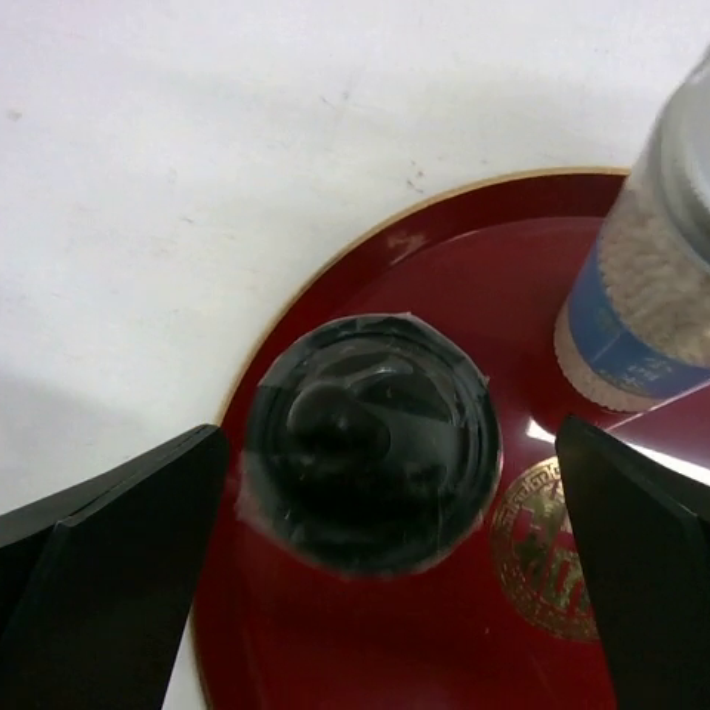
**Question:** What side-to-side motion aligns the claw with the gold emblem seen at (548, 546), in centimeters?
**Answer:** Approximately 6.1 centimeters to the right.

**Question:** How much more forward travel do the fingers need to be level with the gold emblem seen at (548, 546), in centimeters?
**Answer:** Around 1.1 centimeters forward.

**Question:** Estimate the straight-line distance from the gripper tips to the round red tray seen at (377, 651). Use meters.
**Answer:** Distance is 0.126 meters.

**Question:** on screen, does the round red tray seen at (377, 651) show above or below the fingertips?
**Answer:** In the image, the round red tray seen at (377, 651) is below the fingertips.

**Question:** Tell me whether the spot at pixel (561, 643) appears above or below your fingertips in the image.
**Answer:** In the image, the spot at pixel (561, 643) is below the fingertips.

